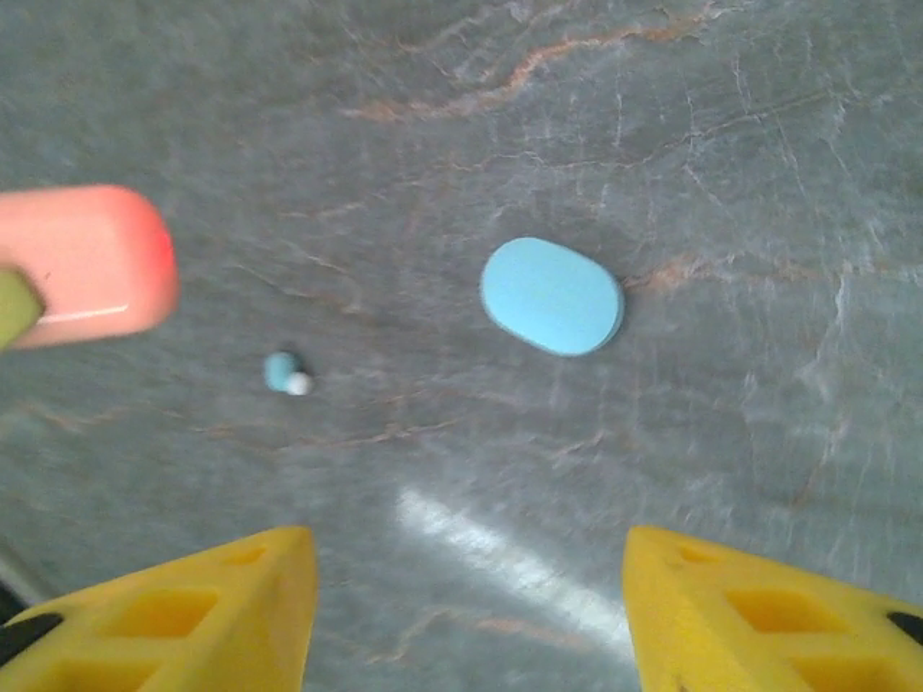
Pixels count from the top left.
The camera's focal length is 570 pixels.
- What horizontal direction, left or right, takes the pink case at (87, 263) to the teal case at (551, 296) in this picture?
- right
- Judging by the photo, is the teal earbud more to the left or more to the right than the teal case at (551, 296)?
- left
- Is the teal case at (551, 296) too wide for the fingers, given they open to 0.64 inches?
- yep
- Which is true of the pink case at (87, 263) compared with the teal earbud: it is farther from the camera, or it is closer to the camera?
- closer
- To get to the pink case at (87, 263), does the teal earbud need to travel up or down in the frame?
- up
